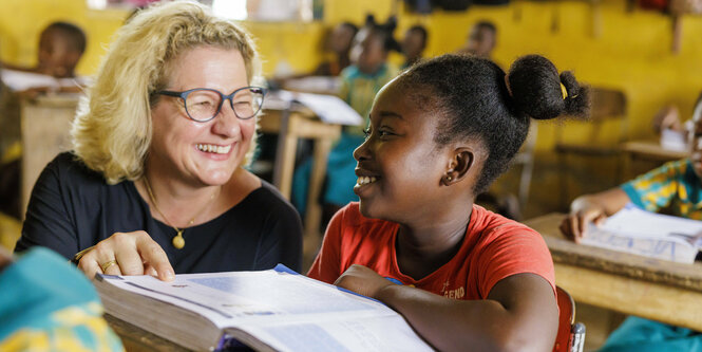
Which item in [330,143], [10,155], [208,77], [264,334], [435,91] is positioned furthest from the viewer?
[330,143]

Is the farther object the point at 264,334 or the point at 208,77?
the point at 208,77

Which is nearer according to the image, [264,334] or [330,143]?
[264,334]

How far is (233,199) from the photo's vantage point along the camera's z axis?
1.55 m

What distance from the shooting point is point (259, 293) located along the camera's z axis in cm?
81

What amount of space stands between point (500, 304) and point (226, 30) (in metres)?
0.90

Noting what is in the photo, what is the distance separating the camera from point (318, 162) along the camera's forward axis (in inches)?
169

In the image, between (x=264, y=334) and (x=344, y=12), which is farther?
(x=344, y=12)

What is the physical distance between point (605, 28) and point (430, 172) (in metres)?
5.40

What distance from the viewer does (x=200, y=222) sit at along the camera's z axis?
4.98 ft

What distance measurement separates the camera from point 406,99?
112cm

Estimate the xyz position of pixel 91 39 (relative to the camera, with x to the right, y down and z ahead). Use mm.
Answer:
(-1977, -1037, 5141)

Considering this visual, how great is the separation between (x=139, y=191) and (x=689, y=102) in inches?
208

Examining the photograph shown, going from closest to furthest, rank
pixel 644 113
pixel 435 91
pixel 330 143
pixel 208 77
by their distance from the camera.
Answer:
1. pixel 435 91
2. pixel 208 77
3. pixel 330 143
4. pixel 644 113

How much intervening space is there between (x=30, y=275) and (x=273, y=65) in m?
6.03

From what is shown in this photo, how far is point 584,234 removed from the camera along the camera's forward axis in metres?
1.68

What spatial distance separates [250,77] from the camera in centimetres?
156

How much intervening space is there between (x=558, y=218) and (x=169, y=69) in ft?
3.88

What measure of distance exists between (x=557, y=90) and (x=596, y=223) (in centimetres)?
78

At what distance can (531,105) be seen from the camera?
1.11m

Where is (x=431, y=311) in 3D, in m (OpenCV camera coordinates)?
(0.10, 0.17, 0.84)

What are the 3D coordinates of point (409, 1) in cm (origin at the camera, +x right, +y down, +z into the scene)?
(56, -169, 657)

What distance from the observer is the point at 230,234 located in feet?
4.95
